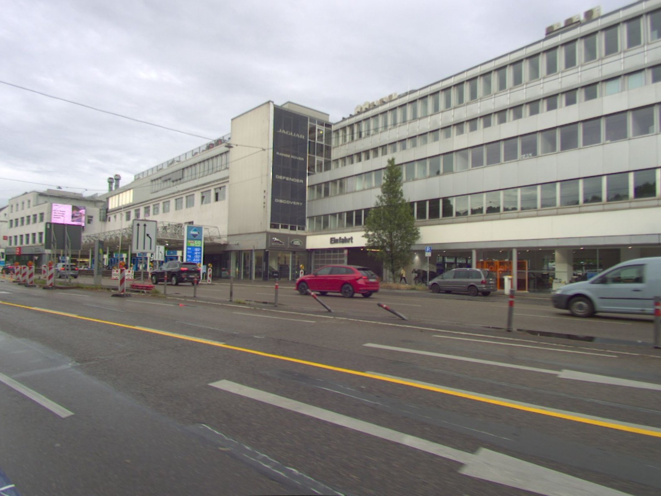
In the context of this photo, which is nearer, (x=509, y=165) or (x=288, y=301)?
(x=288, y=301)

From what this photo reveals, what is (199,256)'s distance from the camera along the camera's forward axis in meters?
42.0

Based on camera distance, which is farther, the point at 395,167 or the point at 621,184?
the point at 395,167

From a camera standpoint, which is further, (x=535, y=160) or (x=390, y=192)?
(x=390, y=192)

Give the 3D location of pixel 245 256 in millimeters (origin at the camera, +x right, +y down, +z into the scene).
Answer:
(-11262, 1115, 53634)

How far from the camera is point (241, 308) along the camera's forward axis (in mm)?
13468

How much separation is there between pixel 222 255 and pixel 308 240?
53.6 feet

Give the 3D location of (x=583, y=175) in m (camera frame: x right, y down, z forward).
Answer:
(15.48, -4.35, 26.54)

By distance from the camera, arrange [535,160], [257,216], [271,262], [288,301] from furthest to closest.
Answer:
1. [271,262]
2. [257,216]
3. [535,160]
4. [288,301]

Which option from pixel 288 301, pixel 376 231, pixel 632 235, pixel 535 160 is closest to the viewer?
pixel 288 301

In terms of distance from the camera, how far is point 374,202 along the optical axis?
129 ft

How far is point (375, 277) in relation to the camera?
58.3 feet

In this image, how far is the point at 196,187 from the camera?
56.1 meters

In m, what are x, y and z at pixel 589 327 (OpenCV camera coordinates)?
(6.19, 1.87, 10.41)

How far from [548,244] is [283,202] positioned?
26.4 m

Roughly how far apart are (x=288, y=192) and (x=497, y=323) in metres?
36.8

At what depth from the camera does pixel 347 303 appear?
53.4ft

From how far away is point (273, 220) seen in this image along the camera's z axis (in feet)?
145

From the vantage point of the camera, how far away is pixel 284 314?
11760mm

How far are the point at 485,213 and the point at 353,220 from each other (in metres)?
14.4

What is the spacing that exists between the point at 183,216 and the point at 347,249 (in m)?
28.9

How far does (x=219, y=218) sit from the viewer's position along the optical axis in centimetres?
5140

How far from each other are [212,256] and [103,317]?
160 feet
